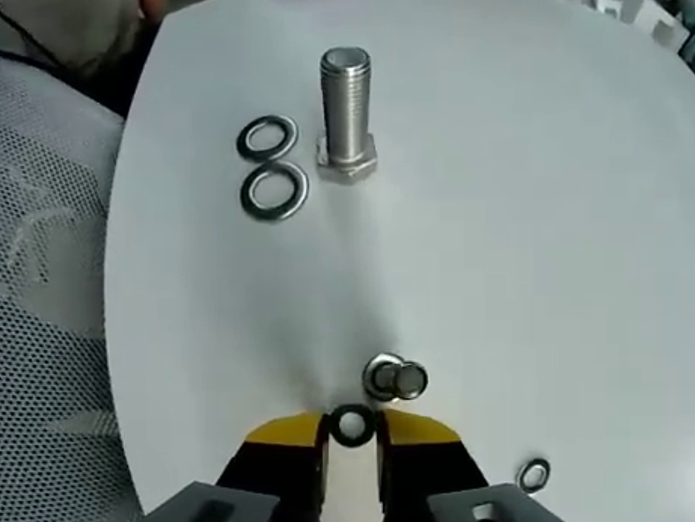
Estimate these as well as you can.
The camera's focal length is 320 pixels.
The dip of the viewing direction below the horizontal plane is 69 deg.
